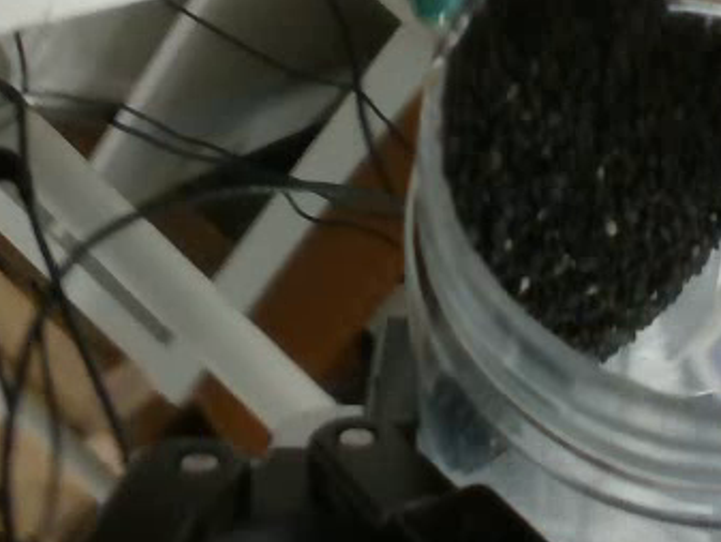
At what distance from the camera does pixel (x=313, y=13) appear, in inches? approximately 56.8 in
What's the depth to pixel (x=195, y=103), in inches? approximately 59.0 in
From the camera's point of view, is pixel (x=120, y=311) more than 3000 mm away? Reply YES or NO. NO
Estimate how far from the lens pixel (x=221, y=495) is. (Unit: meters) approximately 0.136 m
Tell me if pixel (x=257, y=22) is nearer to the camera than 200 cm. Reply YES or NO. YES
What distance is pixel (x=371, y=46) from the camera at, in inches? approximately 51.0 in
